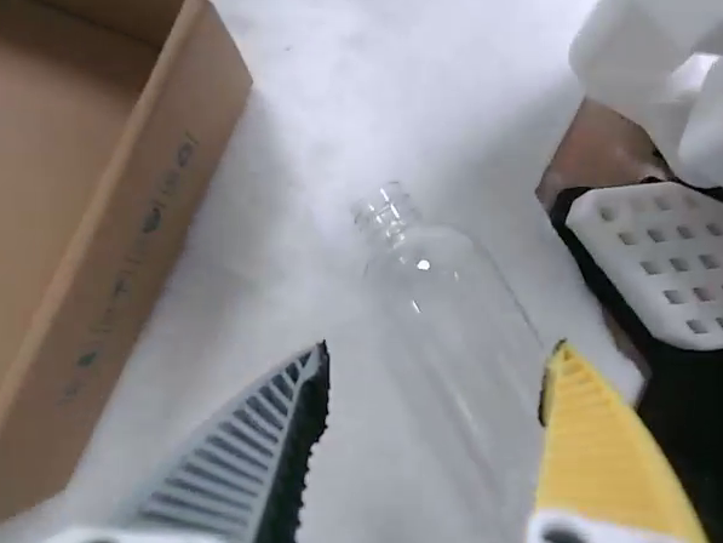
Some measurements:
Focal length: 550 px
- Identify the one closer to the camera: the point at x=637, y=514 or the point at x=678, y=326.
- Out of the point at x=637, y=514 and the point at x=678, y=326, closest to the camera is the point at x=637, y=514.
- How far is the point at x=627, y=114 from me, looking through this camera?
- Looking through the camera, the point at x=627, y=114 is about 0.177 meters away.
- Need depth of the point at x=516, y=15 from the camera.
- The photo places the point at x=516, y=15 at a depth of 0.199 meters.
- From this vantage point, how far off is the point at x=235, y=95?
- As far as I can tell, the point at x=235, y=95 is 0.188 meters from the camera.
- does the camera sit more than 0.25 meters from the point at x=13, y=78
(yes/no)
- No
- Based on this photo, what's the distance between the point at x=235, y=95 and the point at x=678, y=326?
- Going straight from the point at x=235, y=95 to the point at x=678, y=326 covers 0.162 meters.
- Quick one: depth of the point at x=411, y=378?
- From the lens, the point at x=411, y=378 is about 0.189 meters away.
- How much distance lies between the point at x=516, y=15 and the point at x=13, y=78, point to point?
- The real-world distance between the point at x=516, y=15 and the point at x=13, y=78 is approximately 0.182 meters.
